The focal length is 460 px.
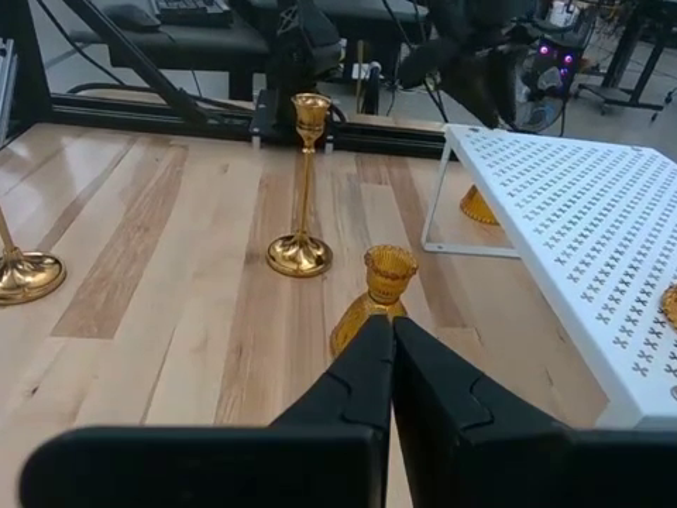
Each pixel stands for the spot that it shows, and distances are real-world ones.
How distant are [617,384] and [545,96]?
346.7 cm

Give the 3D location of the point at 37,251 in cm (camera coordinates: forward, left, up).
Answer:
(41.2, 26.7, 0.2)

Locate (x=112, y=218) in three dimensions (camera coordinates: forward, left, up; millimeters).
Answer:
(471, 229, 36)

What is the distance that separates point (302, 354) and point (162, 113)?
474mm

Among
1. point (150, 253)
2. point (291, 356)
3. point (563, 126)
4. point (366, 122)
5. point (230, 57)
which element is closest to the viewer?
point (291, 356)

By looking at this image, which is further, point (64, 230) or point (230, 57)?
point (230, 57)

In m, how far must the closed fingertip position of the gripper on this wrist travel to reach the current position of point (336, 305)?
0.300

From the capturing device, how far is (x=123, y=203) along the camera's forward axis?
49.5 centimetres

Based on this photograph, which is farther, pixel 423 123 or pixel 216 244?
pixel 423 123

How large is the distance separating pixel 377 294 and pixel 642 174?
259 millimetres

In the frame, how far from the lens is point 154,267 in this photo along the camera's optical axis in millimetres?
417

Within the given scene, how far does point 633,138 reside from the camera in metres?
3.417

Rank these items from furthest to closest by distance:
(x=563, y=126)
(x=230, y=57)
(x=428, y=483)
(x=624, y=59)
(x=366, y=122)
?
1. (x=624, y=59)
2. (x=563, y=126)
3. (x=230, y=57)
4. (x=366, y=122)
5. (x=428, y=483)

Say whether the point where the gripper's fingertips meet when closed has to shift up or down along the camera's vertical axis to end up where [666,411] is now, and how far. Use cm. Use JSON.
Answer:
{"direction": "down", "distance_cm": 4.3}

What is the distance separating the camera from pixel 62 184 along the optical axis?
0.511 m

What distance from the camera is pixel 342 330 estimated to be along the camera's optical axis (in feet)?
1.166

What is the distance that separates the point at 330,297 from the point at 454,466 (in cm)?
35.7

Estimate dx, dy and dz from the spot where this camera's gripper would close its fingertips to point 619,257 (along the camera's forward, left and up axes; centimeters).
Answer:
(16.3, -15.6, 1.7)

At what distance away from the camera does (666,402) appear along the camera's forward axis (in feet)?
0.597

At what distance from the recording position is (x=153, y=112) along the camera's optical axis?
26.29 inches

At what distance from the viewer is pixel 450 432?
0.196ft

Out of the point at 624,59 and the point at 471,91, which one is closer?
the point at 471,91

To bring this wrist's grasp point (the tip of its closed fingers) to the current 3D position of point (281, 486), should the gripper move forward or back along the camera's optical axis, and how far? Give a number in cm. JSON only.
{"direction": "back", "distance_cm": 7.3}

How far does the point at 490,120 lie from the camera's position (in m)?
0.493

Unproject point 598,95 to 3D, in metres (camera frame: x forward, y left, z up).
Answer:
(3.819, -2.192, 1.336)

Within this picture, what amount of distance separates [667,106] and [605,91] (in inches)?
39.00

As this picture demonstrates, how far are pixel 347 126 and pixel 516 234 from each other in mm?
469
